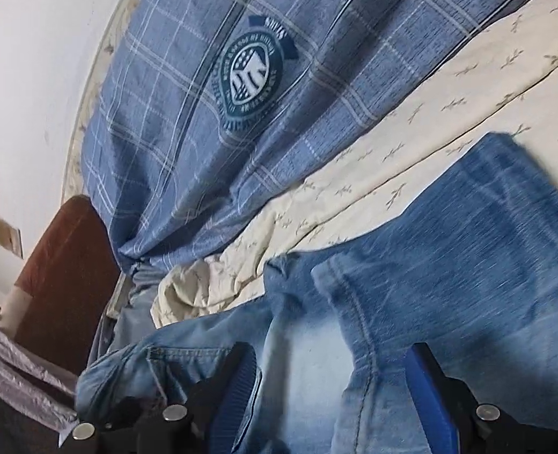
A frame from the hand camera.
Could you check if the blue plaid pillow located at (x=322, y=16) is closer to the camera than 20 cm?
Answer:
no
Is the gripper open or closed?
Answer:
It's open.
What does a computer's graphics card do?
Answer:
It processes and produces the images shown on the screen.
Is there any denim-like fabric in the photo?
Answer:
Yes, there is.
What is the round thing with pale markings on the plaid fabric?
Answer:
A badge or emblem.
